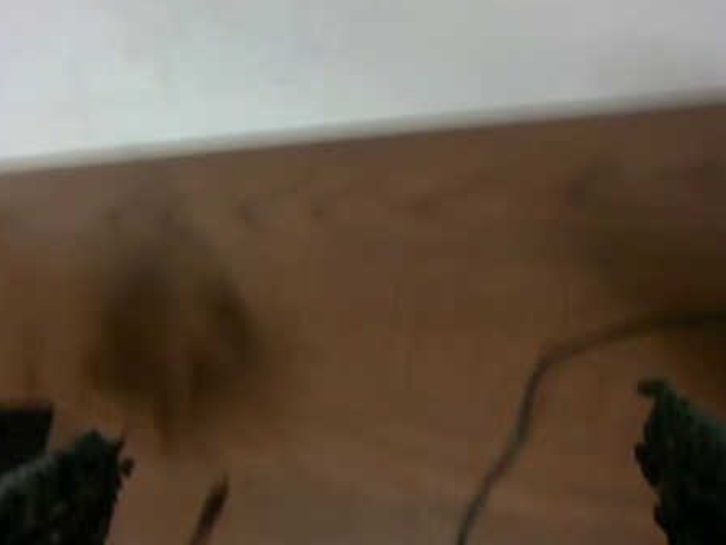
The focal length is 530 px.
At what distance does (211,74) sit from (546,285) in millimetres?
386

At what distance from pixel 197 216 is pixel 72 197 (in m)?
0.232

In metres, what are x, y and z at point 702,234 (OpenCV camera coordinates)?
(0.249, -0.028, 0.389)

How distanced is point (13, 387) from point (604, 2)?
0.658 metres

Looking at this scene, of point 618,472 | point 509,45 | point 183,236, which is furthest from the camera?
point 183,236

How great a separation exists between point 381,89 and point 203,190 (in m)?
0.240

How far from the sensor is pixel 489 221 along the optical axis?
456 mm

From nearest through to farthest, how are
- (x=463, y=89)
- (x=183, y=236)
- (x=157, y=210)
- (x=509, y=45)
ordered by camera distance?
(x=509, y=45) < (x=463, y=89) < (x=183, y=236) < (x=157, y=210)

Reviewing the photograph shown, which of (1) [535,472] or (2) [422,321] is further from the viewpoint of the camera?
(2) [422,321]

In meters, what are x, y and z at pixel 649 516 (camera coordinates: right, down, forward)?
(0.170, 0.145, 0.317)

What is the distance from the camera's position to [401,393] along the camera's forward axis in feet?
1.336

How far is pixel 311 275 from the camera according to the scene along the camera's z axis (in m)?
0.493

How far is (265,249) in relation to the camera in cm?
52.9

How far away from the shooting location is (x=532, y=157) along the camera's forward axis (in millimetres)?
475

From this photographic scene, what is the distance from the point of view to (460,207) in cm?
47.5

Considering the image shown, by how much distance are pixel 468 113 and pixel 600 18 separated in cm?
14.3

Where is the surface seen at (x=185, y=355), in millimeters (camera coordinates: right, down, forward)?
(-166, 78, 497)

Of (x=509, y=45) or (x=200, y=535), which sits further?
(x=509, y=45)

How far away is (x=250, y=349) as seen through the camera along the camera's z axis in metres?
0.476

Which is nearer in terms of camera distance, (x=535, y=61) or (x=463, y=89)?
(x=535, y=61)

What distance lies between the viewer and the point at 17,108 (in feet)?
2.181

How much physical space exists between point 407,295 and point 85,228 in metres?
0.438

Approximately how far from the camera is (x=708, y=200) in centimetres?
39.9
